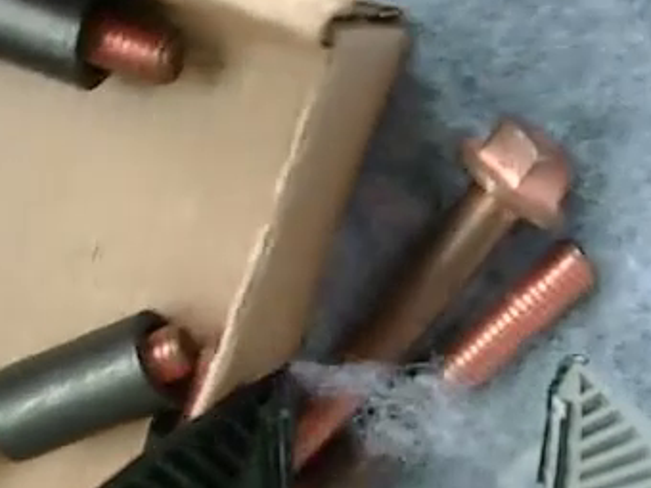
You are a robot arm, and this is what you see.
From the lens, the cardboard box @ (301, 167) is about one hundred two millimetres away.
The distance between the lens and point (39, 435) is one hundred fifty-one millimetres.
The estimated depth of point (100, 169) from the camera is one hundred fifty-five millimetres.
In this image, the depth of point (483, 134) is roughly one hundred forty-one millimetres.
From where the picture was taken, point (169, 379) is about one hundred forty-nine millimetres away.
